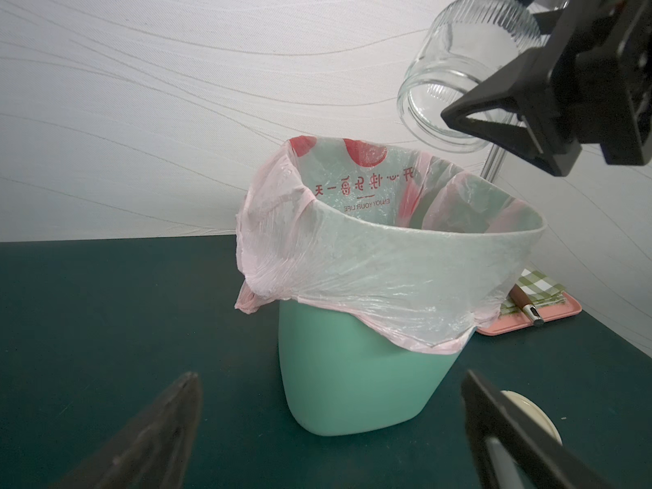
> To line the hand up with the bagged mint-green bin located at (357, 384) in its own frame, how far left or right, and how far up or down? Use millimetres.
24 millimetres right, 132 millimetres down
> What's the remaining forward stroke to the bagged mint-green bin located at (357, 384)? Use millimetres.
roughly 99 millimetres
